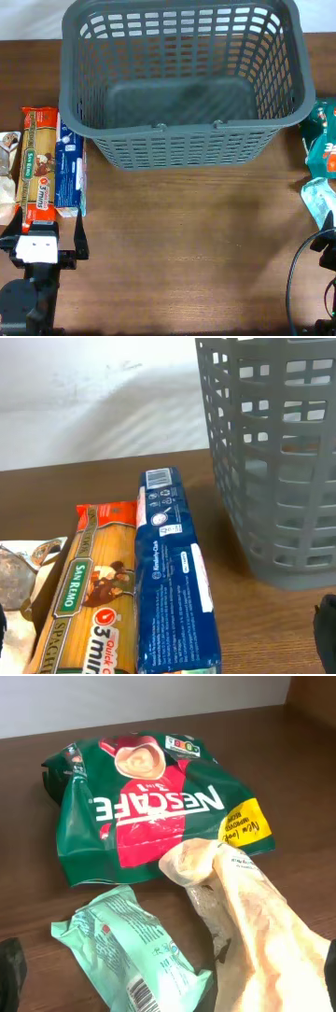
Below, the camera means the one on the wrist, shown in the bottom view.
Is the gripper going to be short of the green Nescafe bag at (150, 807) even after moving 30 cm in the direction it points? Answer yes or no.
no
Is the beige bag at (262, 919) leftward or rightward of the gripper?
right
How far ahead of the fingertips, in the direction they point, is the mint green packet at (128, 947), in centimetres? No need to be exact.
9 cm
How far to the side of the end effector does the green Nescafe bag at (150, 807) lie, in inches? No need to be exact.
1 in left
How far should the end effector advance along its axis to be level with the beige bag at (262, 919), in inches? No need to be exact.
4 in
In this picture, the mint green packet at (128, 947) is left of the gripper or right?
left
